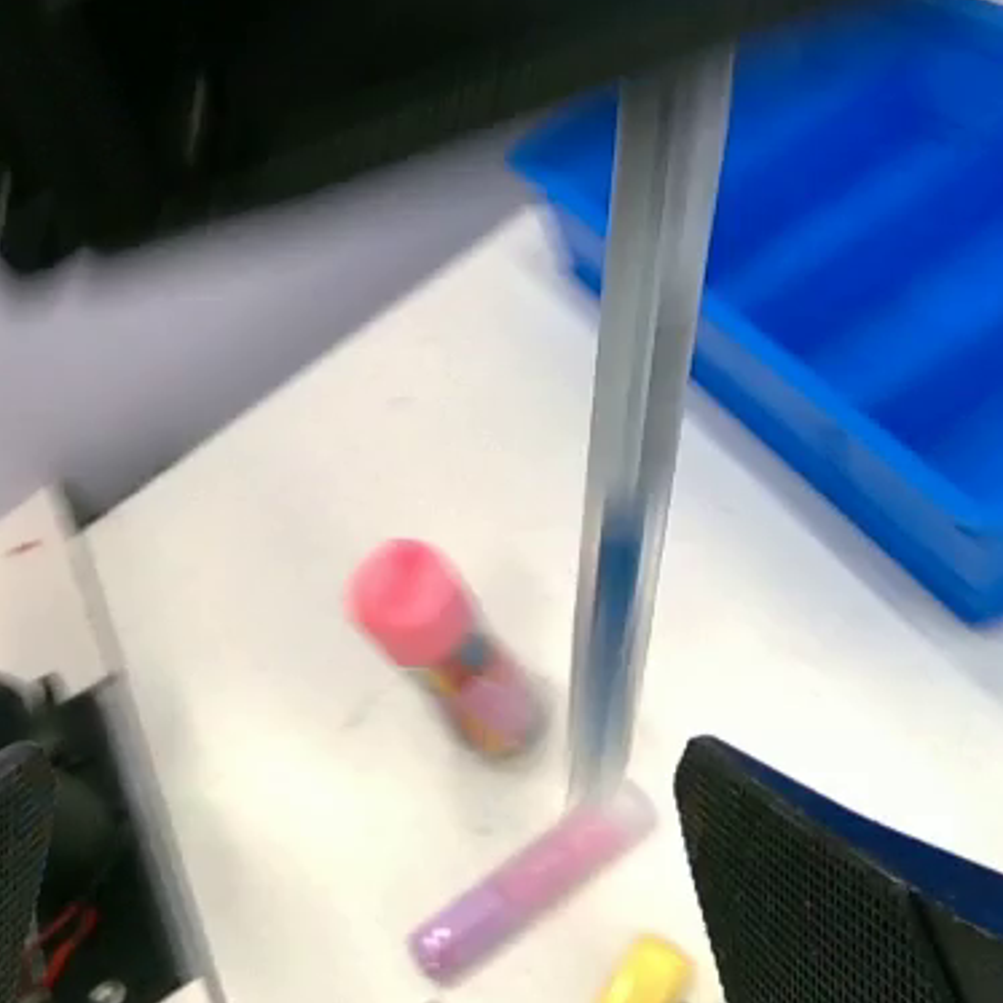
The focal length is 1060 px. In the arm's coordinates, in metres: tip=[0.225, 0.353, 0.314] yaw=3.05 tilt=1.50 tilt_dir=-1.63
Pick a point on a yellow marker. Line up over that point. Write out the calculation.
Yellow marker: at (650, 982)
Going straight down, the gripper lands at: (365, 744)
Offset right in the image ~ -0.024 m, after correcting for the viewing angle (in raw pixels, the point is right of the landing spot)
Offset up in the image ~ 0.045 m, after correcting for the viewing angle (in raw pixels, the point is below the landing spot)
Image right, in the arm's axes = (cos(yaw), sin(yaw)) = (cos(3.05), sin(3.05)) = (-0.996, 0.091)
Image up, in the arm's axes = (-sin(yaw), cos(yaw)) = (-0.091, -0.996)
Move = offset right * image right + offset up * image up = -0.024 * (-0.996, 0.091) + 0.045 * (-0.091, -0.996) = (0.020, -0.047) m
Goal = tip + move = (0.225, 0.353) + (0.020, -0.047) = (0.245, 0.306) m
Length of the move = sqrt(0.020**2 + (-0.047)**2) = 0.051 m
Lined up before moving (within 0.02 m)? 0.051 >= 0.02, so no
